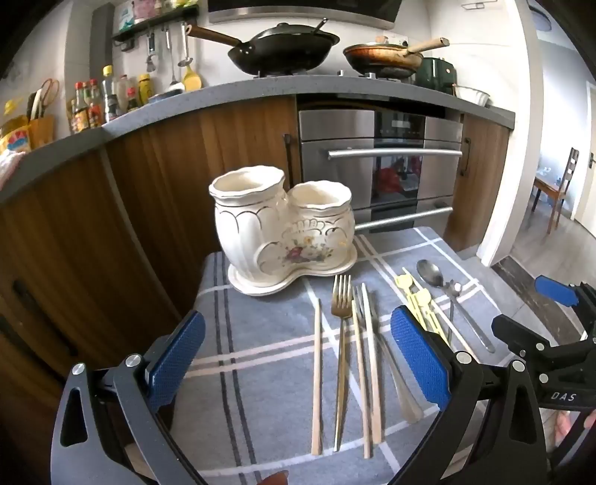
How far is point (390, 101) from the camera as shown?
58.5 centimetres

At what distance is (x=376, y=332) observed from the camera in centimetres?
24.7

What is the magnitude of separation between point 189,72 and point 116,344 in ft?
3.317

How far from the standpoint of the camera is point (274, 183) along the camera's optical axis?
0.224 metres

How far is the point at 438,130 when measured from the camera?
1.843 feet

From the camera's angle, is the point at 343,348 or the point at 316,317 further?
the point at 316,317

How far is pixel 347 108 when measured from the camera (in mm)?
485

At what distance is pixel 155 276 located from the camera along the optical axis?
587 mm

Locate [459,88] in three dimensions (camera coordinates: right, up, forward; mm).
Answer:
(743, 727, 663)

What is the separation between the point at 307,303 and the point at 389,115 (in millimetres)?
531

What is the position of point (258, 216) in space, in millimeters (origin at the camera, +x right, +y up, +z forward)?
(-41, 30, 230)

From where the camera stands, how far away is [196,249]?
1.919 ft

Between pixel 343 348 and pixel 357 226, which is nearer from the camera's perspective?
pixel 343 348

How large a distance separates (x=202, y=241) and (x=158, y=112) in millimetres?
348

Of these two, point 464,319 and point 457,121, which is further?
point 457,121

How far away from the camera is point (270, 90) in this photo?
15.45 inches

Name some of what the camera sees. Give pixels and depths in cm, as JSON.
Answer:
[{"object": "gold fork", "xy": [341, 335], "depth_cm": 24.8}, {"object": "white holder", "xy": [282, 227], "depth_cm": 24.9}]

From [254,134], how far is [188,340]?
480 mm
